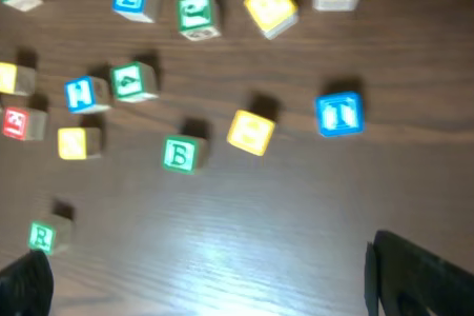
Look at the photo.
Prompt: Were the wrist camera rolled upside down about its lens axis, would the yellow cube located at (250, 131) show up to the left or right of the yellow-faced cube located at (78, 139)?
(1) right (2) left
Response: 2

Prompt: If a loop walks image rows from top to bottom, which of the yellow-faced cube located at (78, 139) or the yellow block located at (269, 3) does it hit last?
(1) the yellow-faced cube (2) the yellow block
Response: 1

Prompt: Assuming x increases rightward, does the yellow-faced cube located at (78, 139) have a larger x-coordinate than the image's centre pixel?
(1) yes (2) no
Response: 2

